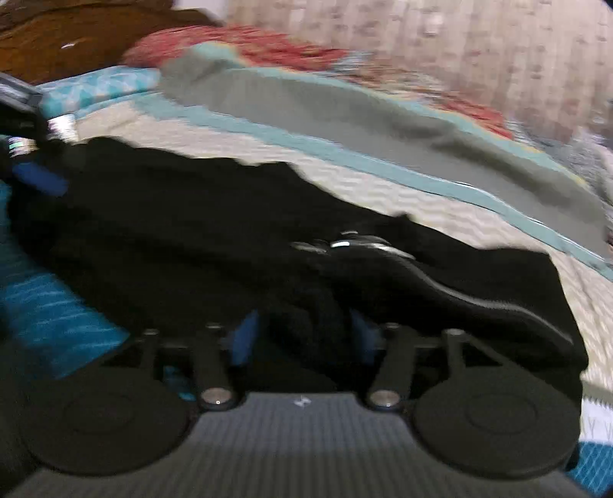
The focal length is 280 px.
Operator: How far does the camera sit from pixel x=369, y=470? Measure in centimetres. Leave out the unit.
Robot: 3.6
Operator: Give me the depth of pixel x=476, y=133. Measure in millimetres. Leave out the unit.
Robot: 570
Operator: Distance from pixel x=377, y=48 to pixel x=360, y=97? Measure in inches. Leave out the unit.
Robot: 28.6
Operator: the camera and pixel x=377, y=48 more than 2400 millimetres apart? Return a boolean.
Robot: False
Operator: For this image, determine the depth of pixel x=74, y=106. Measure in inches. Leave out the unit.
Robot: 19.0
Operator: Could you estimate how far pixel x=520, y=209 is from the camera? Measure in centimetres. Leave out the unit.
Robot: 42.0
